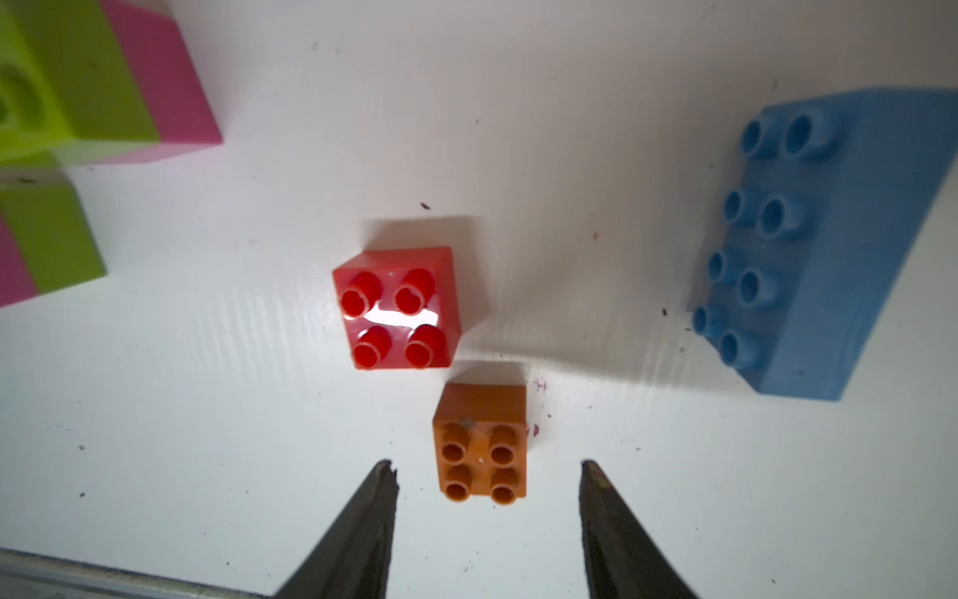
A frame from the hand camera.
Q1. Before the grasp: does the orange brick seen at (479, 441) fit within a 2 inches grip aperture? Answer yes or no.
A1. yes

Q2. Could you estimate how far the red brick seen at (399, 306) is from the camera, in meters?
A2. 0.094 meters

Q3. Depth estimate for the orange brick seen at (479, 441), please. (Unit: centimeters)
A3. 11.0 centimeters

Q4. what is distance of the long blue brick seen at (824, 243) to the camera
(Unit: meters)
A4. 0.072 meters

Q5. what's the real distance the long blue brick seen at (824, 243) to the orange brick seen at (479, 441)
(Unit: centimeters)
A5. 10.0 centimeters

